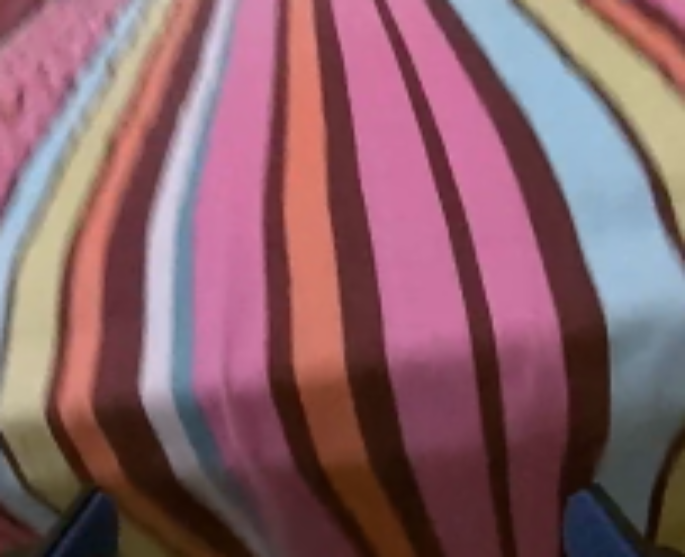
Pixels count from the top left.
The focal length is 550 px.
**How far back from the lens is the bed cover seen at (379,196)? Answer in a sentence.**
The depth of the bed cover seen at (379,196) is 19.4 cm.

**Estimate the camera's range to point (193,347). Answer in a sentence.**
The distance from the camera to point (193,347) is 18.2 cm.

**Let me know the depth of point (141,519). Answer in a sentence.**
Point (141,519) sits 21.1 cm from the camera.

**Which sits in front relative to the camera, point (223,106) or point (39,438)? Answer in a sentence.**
Checking point (223,106) against point (39,438), the one with less depth is point (39,438).

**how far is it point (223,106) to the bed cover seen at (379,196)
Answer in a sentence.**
distance from point (223,106) to the bed cover seen at (379,196) is roughly 12.2 cm

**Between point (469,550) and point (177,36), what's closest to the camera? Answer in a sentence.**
The nearer to the camera, of point (469,550) and point (177,36), is point (469,550).

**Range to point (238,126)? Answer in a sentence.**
Along the camera's viewing axis, point (238,126) is 25.2 cm out.

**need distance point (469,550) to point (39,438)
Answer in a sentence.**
In the real scene, point (469,550) and point (39,438) are separated by 18.7 cm, point to point.

